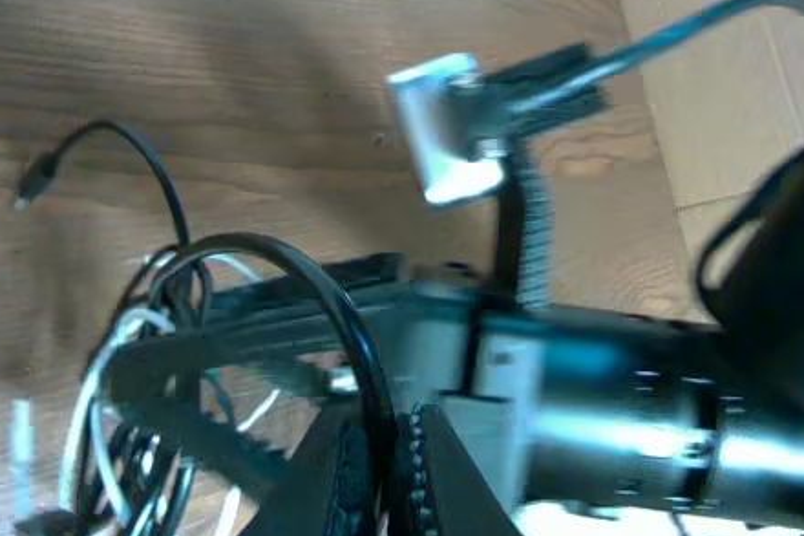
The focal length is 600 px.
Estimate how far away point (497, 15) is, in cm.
63.4
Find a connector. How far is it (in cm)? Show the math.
Pixel: (37, 180)
Edge pixels: (14, 206), (54, 156)
Size in pixels = √((54 − 14)² + (206 − 156)²) = 64 px
Real size ≈ 3.3 cm
Distance from the camera = focal length × real size / size in pixels = 600 × 3.3 / 64 = 30.9 cm
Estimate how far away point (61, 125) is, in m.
0.33
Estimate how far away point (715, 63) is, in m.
0.78
